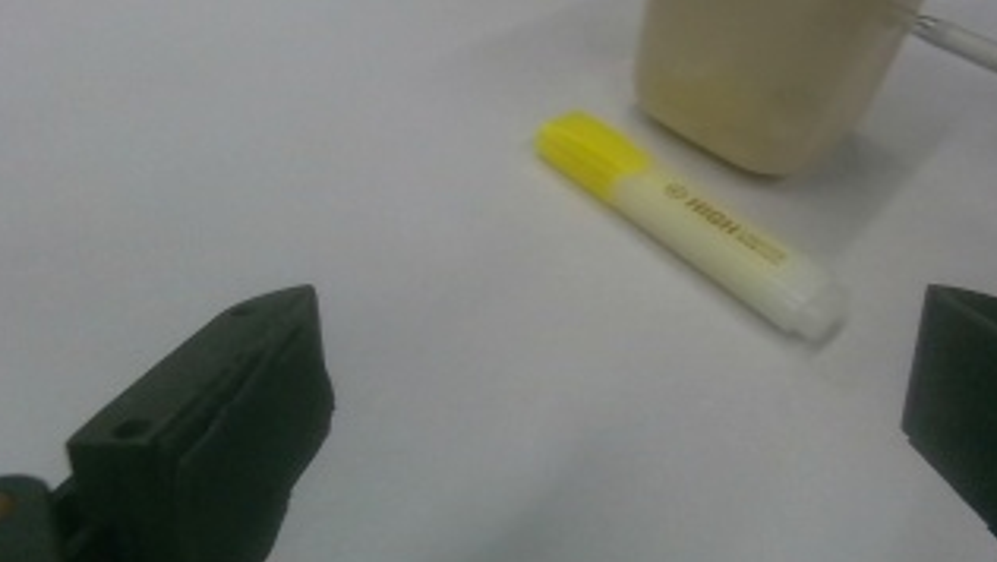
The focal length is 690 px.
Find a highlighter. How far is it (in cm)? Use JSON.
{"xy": [780, 282], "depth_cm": 20.4}
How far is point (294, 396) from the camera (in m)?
0.082
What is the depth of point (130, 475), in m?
0.059
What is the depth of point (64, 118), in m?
0.245
